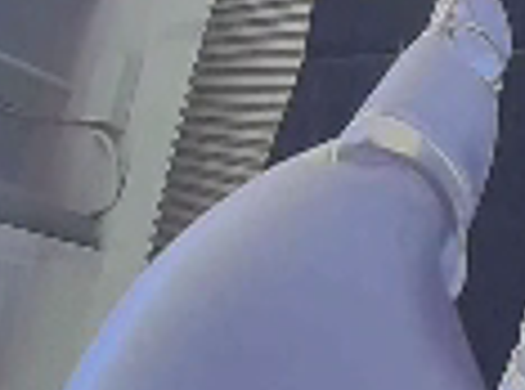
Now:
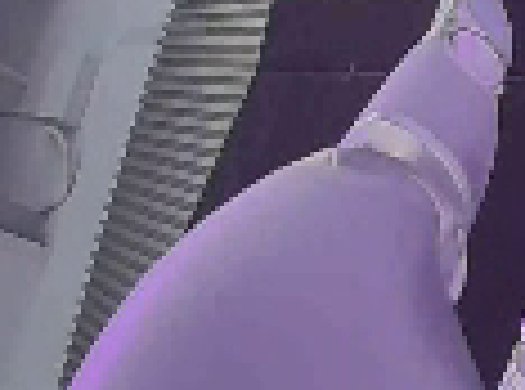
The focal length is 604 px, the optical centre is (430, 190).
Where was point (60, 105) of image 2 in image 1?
[106, 108]
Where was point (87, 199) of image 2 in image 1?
[138, 200]
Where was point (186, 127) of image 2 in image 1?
[234, 121]
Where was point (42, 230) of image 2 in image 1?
[95, 235]
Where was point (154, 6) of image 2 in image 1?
[194, 0]
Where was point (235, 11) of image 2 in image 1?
out of view
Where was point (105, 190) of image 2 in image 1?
[156, 189]
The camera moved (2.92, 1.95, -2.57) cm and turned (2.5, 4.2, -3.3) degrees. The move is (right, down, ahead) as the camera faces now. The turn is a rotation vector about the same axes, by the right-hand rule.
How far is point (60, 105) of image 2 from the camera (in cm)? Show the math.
In image 1: (106, 108)
Lens distortion: too large to triangulate
Estimated depth ≈ 171.6 cm
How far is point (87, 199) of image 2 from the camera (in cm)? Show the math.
In image 1: (138, 200)
Lens distortion: too large to triangulate
Estimated depth ≈ 155.2 cm
